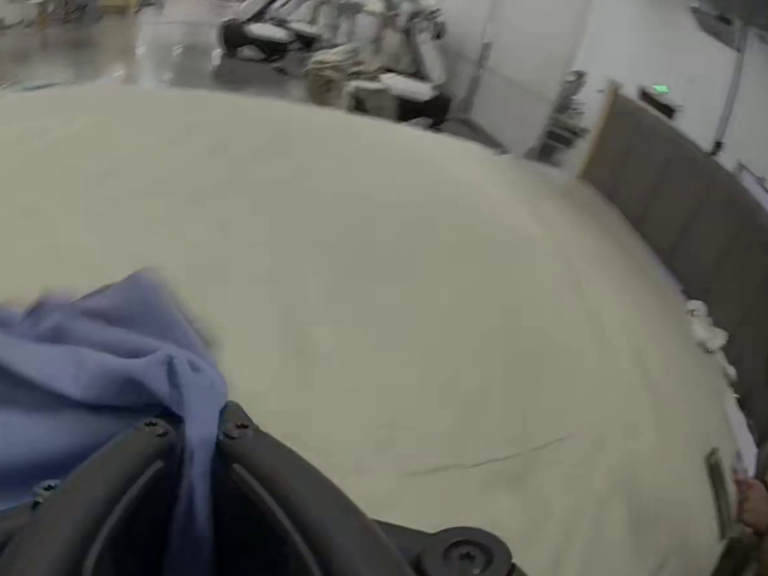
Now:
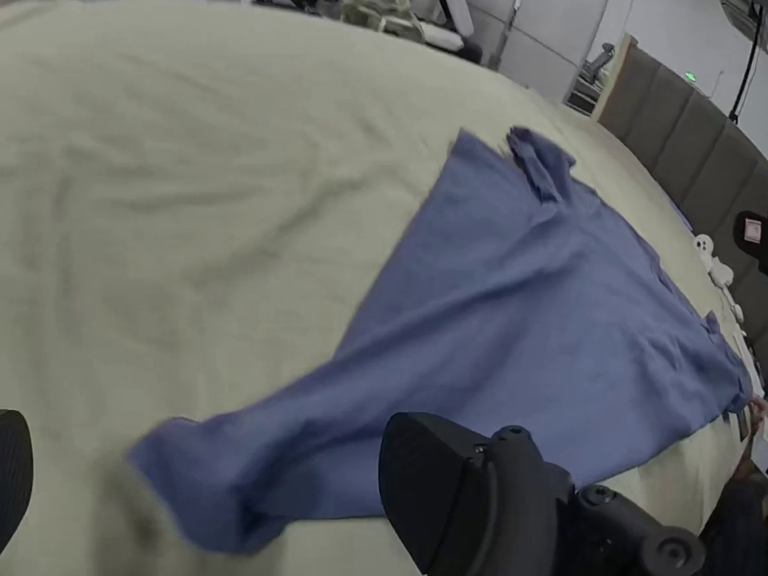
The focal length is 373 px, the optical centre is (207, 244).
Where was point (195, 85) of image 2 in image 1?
[94, 271]
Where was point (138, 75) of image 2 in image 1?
[32, 250]
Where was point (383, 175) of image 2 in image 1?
[310, 428]
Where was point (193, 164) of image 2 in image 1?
hidden
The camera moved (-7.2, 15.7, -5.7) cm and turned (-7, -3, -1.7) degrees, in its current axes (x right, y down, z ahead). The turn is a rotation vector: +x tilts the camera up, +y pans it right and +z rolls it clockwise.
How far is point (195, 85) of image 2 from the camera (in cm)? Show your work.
Same point in image 1: (94, 271)
Lens distortion: too large to triangulate
Estimated depth ~ 39.1 cm
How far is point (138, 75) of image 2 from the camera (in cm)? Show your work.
Same point in image 1: (32, 250)
Lens distortion: too large to triangulate
Estimated depth ~ 40.5 cm
